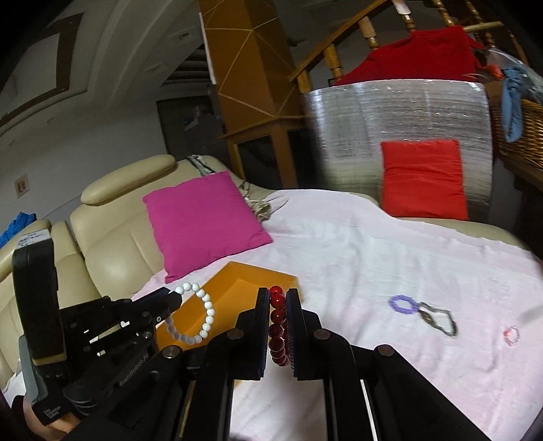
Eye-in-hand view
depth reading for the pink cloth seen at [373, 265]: 46.2 cm
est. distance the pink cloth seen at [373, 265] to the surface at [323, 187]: 82.9 cm
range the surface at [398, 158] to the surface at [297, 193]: 50.8 cm
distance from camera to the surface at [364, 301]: 36.9 cm
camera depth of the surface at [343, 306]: 37.4 cm
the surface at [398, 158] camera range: 78.2 cm
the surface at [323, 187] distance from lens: 120.1 cm
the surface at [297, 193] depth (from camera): 88.0 cm
